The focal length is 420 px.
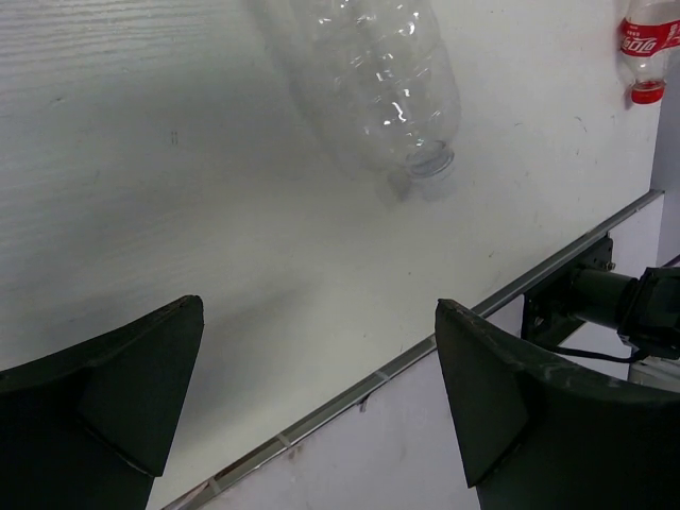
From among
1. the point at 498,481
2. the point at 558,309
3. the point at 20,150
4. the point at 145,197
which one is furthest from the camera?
the point at 558,309

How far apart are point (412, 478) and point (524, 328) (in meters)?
0.20

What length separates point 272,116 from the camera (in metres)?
0.23

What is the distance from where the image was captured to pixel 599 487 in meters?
0.06

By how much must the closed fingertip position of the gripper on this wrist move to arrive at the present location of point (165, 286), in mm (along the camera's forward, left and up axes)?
(66, 81, 3)

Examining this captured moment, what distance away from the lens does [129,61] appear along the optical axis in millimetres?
183

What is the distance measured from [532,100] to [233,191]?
0.30 m

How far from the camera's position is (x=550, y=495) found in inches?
2.85

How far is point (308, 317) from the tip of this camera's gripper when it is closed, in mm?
130

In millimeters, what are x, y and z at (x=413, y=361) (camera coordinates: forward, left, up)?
(354, -69, -87)

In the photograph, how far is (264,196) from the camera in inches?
9.36

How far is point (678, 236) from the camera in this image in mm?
646

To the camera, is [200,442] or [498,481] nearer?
[498,481]

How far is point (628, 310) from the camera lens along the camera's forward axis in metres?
0.42

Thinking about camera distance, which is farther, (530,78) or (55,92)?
(530,78)

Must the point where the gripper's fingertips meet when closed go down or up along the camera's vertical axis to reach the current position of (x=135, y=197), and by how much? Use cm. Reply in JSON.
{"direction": "up", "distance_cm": 4.6}

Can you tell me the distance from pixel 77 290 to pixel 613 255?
628 mm

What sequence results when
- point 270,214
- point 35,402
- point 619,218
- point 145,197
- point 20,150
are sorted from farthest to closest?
point 619,218 > point 270,214 > point 145,197 > point 20,150 > point 35,402

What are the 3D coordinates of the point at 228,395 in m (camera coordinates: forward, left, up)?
(0.254, 0.063, -0.083)

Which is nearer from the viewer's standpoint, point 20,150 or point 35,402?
point 35,402

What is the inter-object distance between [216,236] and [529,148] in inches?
12.28

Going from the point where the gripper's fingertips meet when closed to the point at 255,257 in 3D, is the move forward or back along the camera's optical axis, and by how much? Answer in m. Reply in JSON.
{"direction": "forward", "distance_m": 0.094}

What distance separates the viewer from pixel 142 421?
4.15 inches

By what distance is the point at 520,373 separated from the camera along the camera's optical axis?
0.268ft

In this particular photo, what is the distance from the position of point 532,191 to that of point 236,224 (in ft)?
1.02

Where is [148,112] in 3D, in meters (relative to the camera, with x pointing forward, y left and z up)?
(0.192, 0.085, 0.068)

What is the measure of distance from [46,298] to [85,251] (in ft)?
0.09
